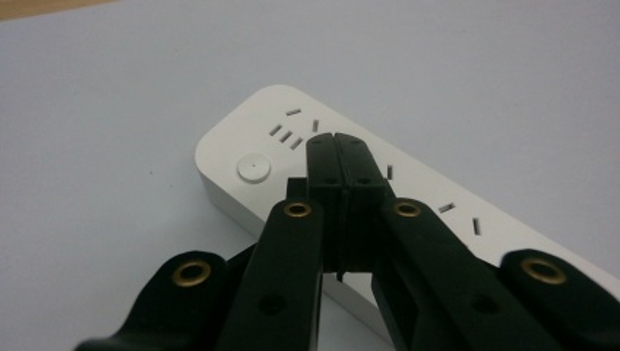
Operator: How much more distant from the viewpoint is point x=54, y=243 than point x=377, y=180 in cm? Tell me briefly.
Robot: by 6.8 centimeters
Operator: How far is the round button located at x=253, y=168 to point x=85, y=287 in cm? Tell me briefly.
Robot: About 9.4 centimeters, straight-line.
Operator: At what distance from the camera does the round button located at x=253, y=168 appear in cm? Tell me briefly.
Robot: 13.8 centimeters or so.
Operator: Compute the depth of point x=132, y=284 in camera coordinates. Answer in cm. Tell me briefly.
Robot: I'd say 14.4 centimeters.
